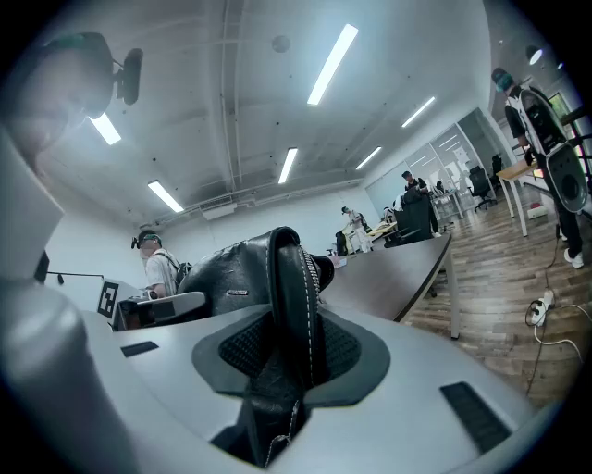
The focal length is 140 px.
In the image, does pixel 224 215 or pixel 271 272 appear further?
pixel 224 215

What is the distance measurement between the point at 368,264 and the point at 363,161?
4.842m

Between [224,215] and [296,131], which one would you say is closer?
[296,131]

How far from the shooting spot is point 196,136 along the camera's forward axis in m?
1.976

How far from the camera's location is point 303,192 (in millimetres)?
4672

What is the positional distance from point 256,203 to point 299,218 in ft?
4.941

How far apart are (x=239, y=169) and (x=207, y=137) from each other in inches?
50.36

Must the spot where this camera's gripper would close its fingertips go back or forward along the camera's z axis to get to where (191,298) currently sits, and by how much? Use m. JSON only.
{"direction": "forward", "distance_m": 0.027}

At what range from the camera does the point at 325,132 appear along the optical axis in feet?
11.485

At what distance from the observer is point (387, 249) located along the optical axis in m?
1.038

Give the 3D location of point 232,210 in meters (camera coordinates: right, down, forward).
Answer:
(-1.903, -0.730, 4.051)

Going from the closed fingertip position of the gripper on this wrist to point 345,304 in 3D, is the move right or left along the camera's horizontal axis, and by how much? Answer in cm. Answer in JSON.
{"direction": "right", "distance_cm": 21.5}

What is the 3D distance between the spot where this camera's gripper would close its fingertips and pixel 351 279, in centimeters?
78.2

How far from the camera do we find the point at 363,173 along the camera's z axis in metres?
5.681

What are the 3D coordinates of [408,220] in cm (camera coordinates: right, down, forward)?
(202.1, -24.2, 208.0)

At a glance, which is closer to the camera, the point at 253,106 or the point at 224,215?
the point at 253,106

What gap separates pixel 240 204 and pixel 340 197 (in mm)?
3826

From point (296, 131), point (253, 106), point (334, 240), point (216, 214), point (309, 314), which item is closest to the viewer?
point (309, 314)

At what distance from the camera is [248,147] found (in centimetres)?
299.1

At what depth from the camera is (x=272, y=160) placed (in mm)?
3855

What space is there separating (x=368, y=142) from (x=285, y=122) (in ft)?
11.309

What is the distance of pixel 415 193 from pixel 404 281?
1.530 m

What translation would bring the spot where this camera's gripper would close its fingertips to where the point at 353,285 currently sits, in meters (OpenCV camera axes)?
(0.313, 0.212, 0.561)

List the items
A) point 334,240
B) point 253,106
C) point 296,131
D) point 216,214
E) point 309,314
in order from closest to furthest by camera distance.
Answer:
point 309,314 < point 253,106 < point 296,131 < point 216,214 < point 334,240

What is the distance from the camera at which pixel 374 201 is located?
217.70 inches

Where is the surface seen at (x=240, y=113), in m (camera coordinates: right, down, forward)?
(-1.015, -2.289, 2.056)

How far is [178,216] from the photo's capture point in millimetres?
3291
